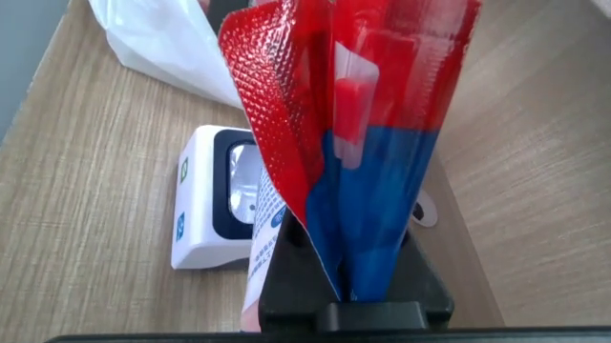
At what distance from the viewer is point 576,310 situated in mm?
300

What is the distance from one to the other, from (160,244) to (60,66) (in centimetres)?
17.0

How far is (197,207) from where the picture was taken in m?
0.189

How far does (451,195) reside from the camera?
1.405 feet

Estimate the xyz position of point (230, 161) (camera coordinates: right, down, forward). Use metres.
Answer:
(-0.052, -0.005, 0.214)

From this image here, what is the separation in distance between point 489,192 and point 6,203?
18.17 inches

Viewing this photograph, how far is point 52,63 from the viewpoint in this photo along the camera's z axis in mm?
248

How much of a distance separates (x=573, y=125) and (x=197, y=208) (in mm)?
380

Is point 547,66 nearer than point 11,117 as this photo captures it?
No

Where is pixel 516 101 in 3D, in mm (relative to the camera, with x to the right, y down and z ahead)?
(259, -84, 384)

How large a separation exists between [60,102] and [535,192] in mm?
465

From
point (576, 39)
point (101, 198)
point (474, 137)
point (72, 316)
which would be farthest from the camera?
point (474, 137)

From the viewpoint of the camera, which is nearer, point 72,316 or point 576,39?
point 72,316

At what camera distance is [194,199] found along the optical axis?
193mm

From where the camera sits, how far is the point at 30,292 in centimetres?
17.3

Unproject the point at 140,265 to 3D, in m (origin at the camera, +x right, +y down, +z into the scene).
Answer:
(-0.110, 0.064, 0.206)

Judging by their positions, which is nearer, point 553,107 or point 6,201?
point 6,201

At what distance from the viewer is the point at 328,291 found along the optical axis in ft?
0.216

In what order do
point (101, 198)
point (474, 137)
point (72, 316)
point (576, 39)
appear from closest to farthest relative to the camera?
point (72, 316), point (101, 198), point (576, 39), point (474, 137)

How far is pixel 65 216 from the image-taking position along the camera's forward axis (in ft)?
0.656

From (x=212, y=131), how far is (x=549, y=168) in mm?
354

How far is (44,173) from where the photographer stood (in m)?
0.206

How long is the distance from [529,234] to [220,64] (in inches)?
14.55
